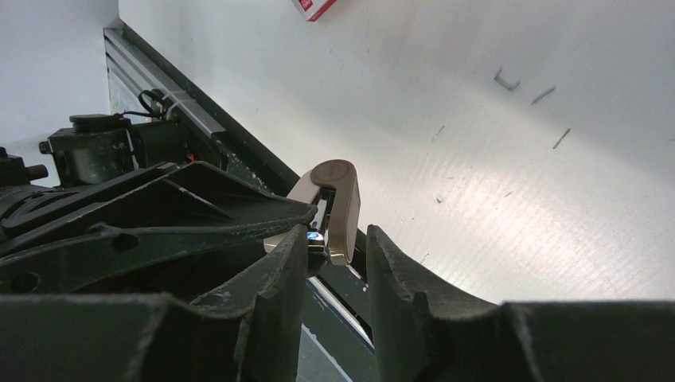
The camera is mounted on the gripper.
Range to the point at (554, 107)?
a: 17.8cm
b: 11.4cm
a: 17.8cm
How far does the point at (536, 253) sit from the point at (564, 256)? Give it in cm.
1.4cm
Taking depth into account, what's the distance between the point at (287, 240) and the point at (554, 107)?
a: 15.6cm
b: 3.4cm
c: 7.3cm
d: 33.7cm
a: 15.6cm
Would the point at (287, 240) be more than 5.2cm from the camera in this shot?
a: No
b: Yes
b: Yes
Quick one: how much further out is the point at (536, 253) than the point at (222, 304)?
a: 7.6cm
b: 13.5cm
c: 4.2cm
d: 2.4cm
b: 13.5cm
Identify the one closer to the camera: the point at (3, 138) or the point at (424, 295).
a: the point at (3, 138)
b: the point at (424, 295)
b: the point at (424, 295)
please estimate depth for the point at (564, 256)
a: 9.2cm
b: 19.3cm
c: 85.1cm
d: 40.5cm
b: 19.3cm
